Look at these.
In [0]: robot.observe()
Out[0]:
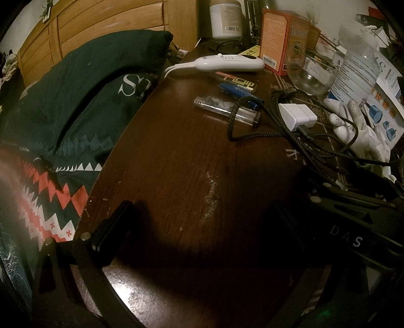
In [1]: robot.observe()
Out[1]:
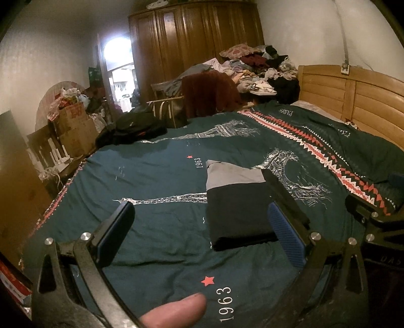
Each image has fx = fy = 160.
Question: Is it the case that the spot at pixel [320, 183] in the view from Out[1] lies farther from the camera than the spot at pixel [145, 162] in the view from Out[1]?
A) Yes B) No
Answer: B

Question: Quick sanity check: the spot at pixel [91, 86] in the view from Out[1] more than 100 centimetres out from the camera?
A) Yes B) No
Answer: A

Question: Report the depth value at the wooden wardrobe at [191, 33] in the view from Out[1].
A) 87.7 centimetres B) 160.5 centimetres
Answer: B

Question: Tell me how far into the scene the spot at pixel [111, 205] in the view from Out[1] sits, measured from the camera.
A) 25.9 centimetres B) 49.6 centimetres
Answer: B

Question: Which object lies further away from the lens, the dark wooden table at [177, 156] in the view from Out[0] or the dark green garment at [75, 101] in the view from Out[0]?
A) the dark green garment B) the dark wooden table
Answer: A

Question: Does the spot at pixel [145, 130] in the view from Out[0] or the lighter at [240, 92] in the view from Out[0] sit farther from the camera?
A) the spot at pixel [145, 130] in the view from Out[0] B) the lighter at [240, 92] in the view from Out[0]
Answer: B

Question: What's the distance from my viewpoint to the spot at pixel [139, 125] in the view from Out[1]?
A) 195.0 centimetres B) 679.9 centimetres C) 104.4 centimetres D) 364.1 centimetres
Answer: C

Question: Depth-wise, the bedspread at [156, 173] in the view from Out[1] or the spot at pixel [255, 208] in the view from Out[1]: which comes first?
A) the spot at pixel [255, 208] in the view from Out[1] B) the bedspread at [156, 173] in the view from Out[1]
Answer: A

